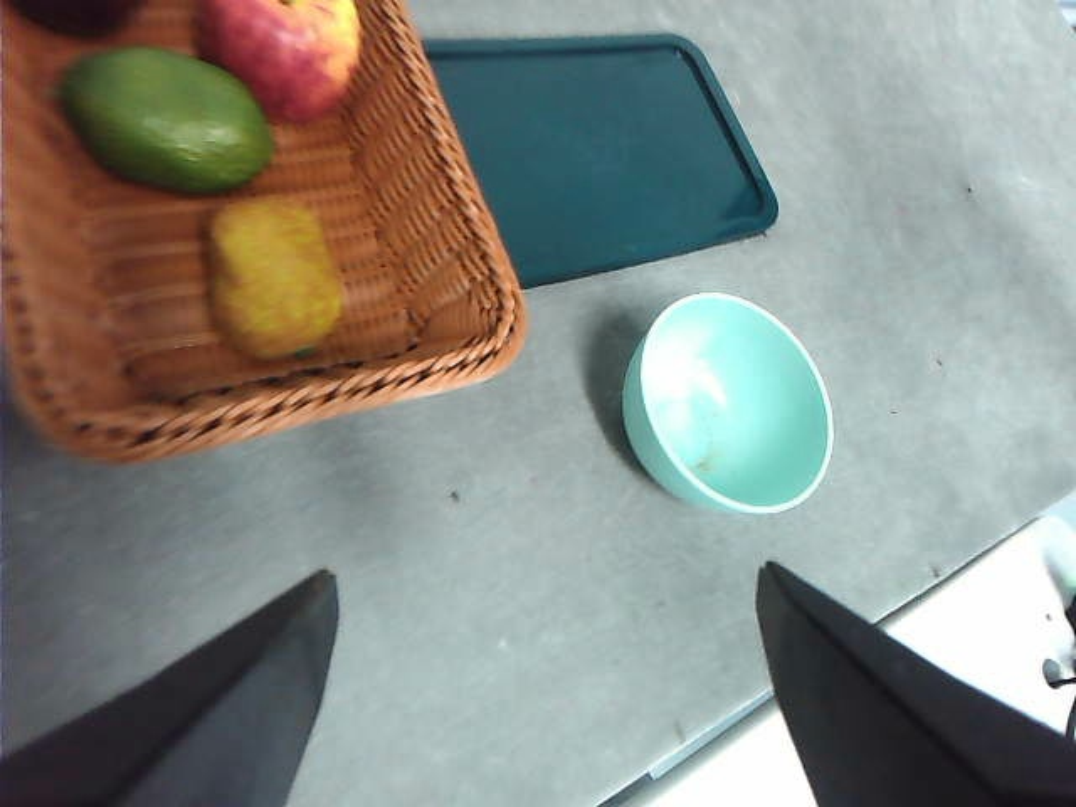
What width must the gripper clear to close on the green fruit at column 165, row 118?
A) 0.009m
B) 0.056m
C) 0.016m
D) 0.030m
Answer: B
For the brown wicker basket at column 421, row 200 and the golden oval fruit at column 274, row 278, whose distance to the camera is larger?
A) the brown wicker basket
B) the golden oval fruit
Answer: A
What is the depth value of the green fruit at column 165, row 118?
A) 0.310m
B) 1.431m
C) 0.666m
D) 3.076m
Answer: A
